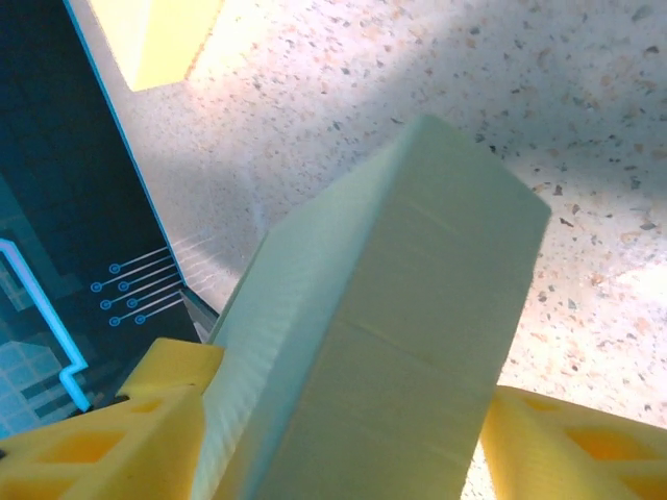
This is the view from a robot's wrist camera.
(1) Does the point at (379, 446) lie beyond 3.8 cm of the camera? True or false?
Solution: true
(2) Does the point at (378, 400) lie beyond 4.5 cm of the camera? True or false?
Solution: true
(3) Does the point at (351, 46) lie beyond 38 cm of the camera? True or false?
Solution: false
